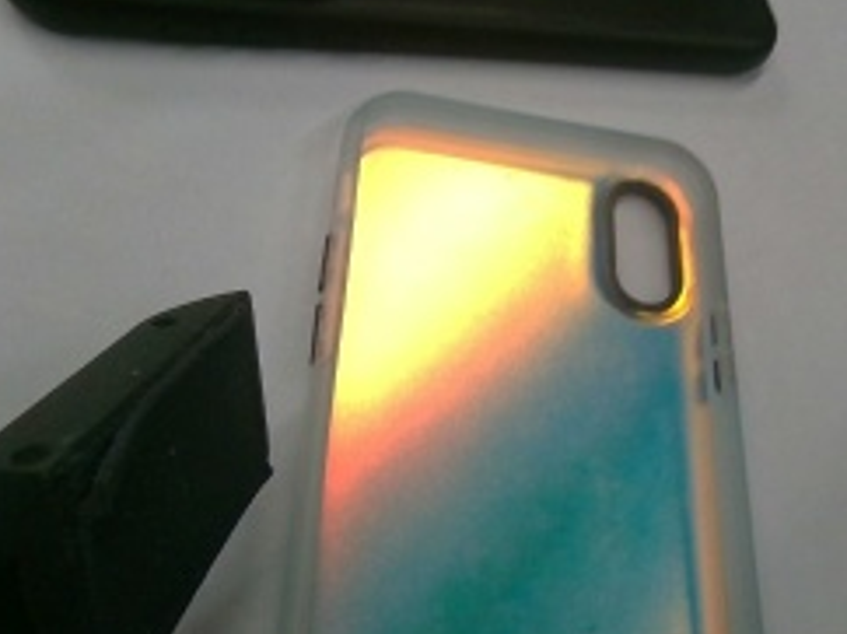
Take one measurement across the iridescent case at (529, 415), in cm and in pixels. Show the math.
Physical size: about 7.9 cm
Endpoints: (316, 415), (736, 415)
Apparent size = 736 - 316 = 420 px
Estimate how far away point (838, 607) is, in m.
0.138
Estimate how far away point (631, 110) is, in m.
0.173
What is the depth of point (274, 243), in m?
0.134
